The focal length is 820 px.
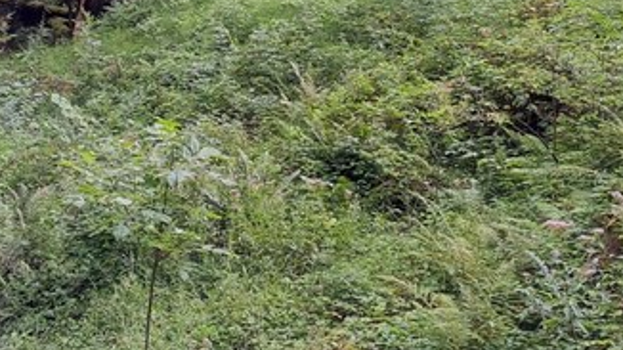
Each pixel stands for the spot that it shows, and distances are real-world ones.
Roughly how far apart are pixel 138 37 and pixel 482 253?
473 inches

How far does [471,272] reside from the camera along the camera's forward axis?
20.1 ft

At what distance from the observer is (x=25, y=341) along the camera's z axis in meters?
6.37

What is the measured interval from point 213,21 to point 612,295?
10.1m

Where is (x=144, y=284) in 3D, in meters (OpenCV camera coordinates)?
(-1.44, 0.93, 7.05)

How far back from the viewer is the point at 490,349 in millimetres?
5459

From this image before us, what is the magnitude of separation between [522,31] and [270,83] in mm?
3246

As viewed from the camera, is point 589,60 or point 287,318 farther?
point 589,60

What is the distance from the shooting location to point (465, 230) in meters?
6.71

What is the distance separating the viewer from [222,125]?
9.51m

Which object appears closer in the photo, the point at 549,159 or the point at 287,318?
the point at 287,318

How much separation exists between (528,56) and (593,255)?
11.3ft

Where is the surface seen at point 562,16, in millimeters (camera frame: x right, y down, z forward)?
(2566, -1695, 9206)

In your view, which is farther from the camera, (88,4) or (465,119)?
(88,4)

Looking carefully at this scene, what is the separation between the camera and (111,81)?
13.6 meters

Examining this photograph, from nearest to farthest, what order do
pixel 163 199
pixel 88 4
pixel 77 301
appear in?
pixel 163 199 → pixel 77 301 → pixel 88 4

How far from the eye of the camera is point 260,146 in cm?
910

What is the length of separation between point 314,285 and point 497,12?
16.3ft

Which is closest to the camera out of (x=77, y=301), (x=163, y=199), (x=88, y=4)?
(x=163, y=199)

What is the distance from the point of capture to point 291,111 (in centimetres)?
942

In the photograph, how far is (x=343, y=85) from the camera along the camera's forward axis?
9.71 m

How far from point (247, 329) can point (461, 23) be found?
5.38 meters

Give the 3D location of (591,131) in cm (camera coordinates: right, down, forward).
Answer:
(229, -41, 756)
